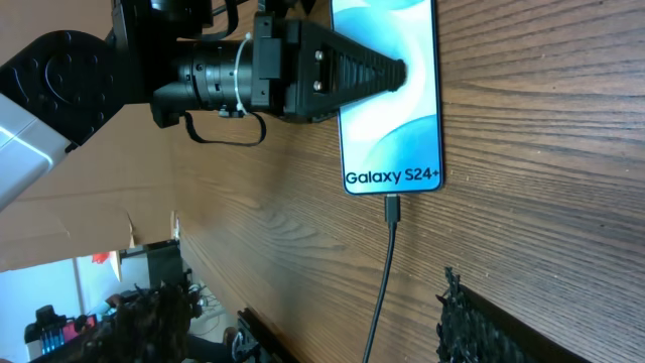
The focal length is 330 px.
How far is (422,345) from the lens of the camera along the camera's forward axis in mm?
283

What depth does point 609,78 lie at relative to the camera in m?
0.17

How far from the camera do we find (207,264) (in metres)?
0.72

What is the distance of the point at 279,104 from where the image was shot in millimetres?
237

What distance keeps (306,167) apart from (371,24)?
17.5 cm

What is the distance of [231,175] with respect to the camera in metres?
0.56

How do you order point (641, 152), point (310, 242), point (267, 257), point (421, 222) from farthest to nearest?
point (267, 257) → point (310, 242) → point (421, 222) → point (641, 152)

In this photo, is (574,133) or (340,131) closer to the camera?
(574,133)

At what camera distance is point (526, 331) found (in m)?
0.07

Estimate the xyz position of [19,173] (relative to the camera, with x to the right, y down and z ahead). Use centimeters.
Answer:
(-19.1, -0.4, 20.6)

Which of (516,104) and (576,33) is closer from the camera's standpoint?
(576,33)

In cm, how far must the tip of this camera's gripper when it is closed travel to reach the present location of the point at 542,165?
17.5

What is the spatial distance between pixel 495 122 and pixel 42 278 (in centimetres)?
348.5

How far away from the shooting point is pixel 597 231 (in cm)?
18.0

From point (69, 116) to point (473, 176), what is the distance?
0.28 meters

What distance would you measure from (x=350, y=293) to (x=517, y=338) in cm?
30.1

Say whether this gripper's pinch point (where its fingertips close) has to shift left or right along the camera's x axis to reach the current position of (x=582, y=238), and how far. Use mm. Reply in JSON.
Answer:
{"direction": "right", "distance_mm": 151}

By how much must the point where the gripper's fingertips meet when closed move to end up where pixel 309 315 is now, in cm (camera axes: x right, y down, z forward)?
(-1.2, 13.8, 32.2)

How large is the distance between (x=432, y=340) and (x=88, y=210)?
0.76 meters

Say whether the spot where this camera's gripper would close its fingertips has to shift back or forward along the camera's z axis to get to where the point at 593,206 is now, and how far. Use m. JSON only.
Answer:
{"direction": "forward", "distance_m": 0.085}

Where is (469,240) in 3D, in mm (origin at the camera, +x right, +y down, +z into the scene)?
(109, 44, 239)

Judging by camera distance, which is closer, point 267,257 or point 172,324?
point 172,324

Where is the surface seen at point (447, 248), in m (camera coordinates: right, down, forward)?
(0.100, 0.053, 0.254)

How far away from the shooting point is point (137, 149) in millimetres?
772

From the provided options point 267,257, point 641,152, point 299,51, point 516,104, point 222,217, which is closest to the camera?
point 641,152

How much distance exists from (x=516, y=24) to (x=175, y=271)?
142.14 inches

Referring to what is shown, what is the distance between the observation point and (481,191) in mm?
228
